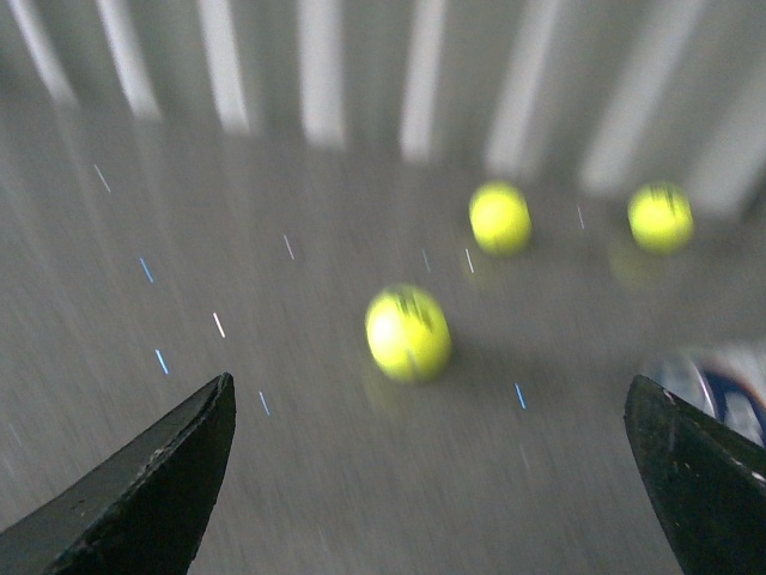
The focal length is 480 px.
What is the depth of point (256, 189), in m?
0.619
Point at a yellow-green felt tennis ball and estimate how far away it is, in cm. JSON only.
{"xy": [408, 332], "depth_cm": 37.5}
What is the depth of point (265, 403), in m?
0.375
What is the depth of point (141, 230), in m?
0.530
